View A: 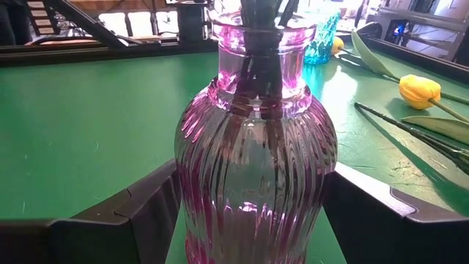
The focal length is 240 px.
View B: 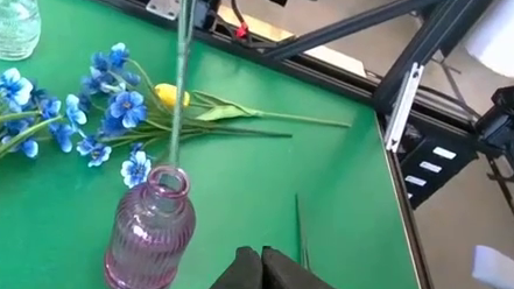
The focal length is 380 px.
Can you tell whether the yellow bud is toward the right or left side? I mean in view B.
left

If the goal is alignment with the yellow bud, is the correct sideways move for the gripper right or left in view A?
right

